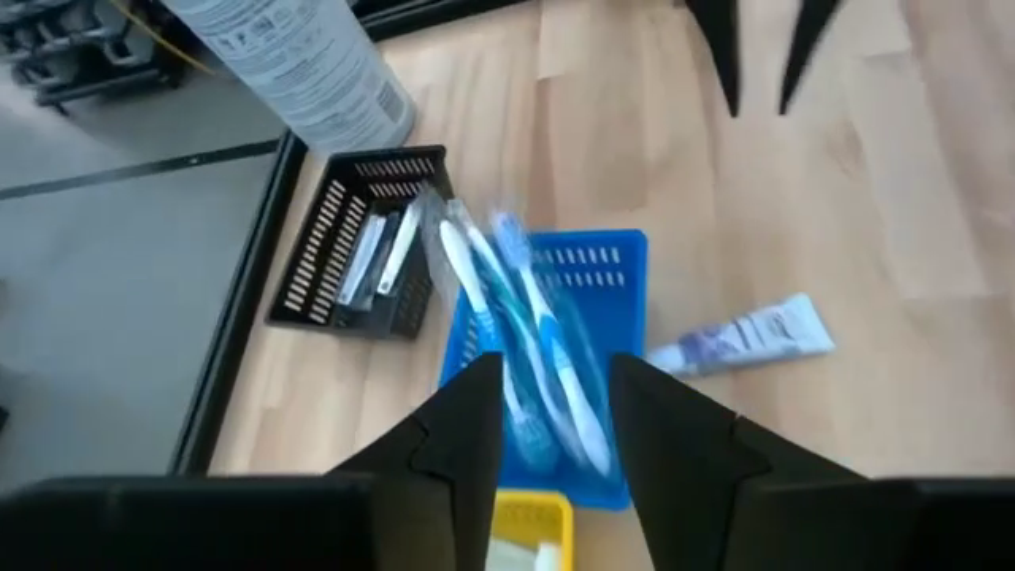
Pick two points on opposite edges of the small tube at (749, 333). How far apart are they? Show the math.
True size ≈ 9.7 cm
Opposite edges: (652, 351), (821, 321)
Apparent size = √((821 - 652)² + (351 - 321)²) = 172 px
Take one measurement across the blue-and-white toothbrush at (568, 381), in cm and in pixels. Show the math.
True size ≈ 15.9 cm
Opposite edges: (501, 213), (606, 475)
Apparent size = √((606 - 501)² + (475 - 213)²) = 282 px
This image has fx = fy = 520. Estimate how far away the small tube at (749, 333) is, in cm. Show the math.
Depth = focal length × true size / apparent size = 520 × 9.7 / 172 = 29.3 cm
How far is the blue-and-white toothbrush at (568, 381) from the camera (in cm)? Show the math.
Depth = focal length × true size / apparent size = 520 × 15.9 / 282 = 29.3 cm
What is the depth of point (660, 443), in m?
0.08
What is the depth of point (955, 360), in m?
0.27
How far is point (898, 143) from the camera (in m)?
0.33
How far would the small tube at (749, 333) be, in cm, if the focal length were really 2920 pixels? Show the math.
Depth = focal length × true size / apparent size = 2920 × 9.7 / 172 = 164.7 cm
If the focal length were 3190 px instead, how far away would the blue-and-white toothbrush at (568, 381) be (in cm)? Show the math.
Depth = focal length × true size / apparent size = 3190 × 15.9 / 282 = 179.9 cm
